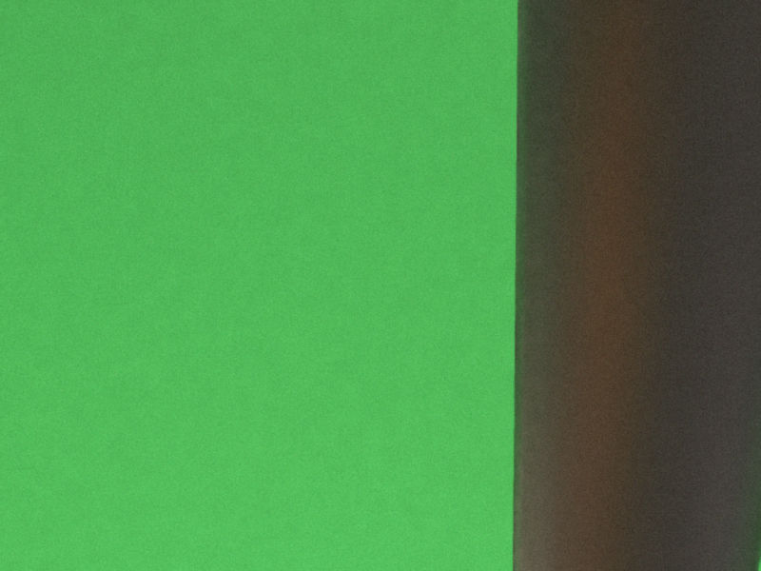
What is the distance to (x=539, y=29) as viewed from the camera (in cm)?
35.5

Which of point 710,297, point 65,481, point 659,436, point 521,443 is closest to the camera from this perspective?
point 710,297

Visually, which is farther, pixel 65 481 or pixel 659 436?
pixel 65 481

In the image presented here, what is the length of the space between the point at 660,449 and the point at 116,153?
77.48 inches

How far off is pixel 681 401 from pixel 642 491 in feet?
0.12

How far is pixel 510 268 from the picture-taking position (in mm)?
2219

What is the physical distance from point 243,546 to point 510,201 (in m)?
0.76

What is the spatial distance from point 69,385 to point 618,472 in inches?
63.43

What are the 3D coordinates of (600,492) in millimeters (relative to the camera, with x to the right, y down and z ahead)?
(60, 56, 427)

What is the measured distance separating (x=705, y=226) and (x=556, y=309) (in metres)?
0.05

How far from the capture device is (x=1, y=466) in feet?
6.09

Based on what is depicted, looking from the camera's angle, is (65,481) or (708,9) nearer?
(708,9)

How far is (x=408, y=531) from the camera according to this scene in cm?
185.4

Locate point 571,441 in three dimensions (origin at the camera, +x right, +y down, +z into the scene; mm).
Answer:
(51, 42, 422)

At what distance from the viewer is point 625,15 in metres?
0.33

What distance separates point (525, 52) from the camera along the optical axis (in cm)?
36.8

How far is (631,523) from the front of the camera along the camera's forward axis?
0.43 metres

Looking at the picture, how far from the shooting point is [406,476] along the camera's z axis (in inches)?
75.44

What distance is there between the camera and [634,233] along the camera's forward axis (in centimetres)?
36.6

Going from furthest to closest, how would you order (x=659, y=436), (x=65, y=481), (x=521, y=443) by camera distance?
(x=65, y=481) → (x=521, y=443) → (x=659, y=436)

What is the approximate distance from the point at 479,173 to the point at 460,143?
76mm

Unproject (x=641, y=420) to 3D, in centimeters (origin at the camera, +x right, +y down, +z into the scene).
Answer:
(6.7, 3.5, 40.5)
